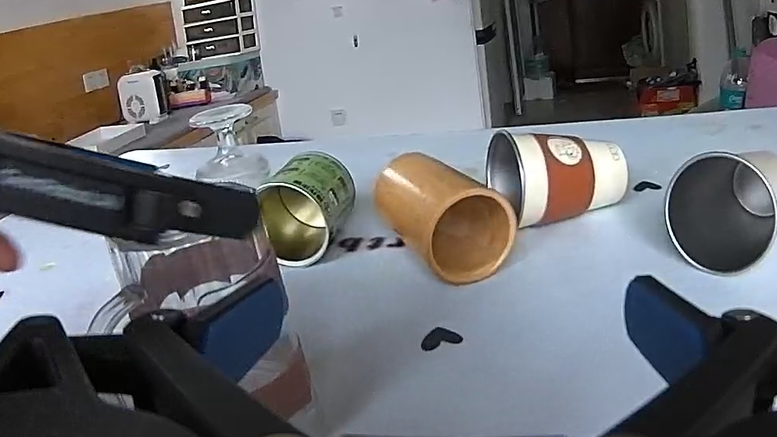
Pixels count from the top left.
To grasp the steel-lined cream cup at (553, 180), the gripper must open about 0.070 m.
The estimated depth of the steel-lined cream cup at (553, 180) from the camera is 0.446 m.
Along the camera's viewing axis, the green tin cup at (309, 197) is 0.440 m out.
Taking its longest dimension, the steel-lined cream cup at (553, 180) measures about 0.119 m.
